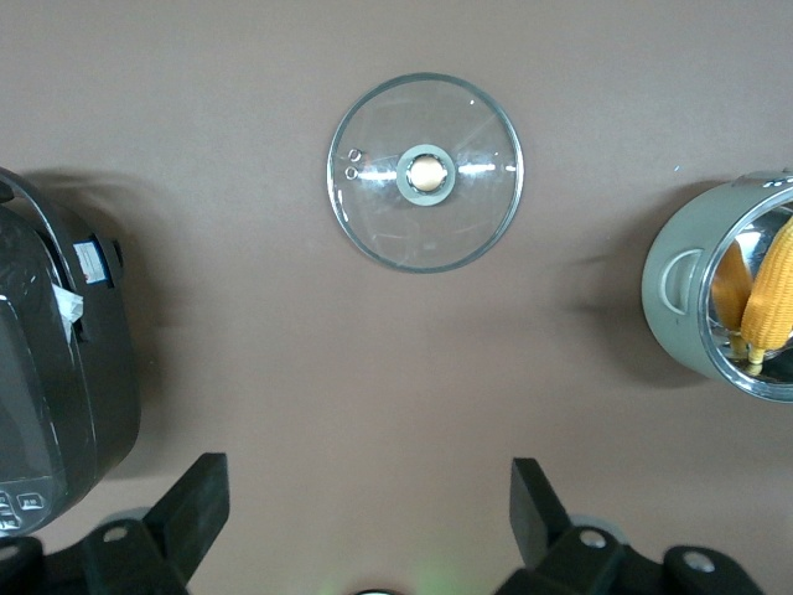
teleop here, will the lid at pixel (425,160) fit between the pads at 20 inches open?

Yep.

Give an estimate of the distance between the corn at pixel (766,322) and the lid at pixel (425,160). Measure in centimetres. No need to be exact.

Best guess: 43 centimetres.

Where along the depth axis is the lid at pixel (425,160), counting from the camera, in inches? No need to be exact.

That's 22 inches.

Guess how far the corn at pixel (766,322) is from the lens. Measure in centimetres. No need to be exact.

Estimated at 54 centimetres.

